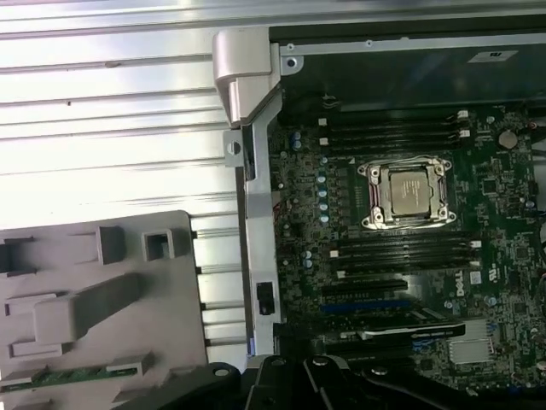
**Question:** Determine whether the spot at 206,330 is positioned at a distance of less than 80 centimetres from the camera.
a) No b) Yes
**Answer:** b) Yes

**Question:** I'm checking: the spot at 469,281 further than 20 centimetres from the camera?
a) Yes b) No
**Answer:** a) Yes

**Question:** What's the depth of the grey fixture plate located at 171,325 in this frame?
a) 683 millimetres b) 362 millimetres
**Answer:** b) 362 millimetres

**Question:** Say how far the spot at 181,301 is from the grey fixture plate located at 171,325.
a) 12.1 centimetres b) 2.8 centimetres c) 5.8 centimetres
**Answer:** b) 2.8 centimetres

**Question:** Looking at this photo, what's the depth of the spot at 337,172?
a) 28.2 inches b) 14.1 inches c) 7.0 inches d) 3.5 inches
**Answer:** b) 14.1 inches

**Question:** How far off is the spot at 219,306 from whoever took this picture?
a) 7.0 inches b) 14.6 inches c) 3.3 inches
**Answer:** b) 14.6 inches

